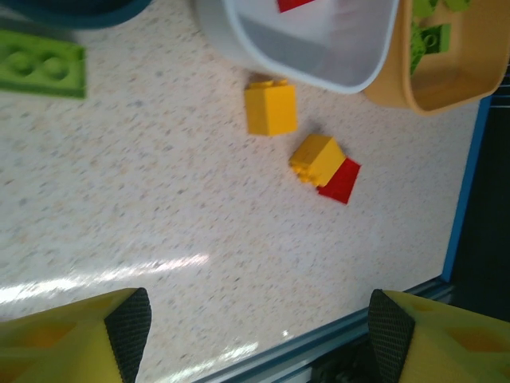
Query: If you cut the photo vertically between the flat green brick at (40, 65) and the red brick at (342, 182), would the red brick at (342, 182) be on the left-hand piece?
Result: no
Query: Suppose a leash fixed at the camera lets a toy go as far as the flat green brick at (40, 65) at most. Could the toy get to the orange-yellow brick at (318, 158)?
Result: no
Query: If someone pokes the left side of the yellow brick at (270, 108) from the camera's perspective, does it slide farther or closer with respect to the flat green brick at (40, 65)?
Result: farther
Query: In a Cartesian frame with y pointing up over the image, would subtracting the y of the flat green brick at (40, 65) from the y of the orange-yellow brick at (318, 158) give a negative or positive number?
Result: negative
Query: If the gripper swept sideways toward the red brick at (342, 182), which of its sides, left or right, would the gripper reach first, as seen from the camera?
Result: left
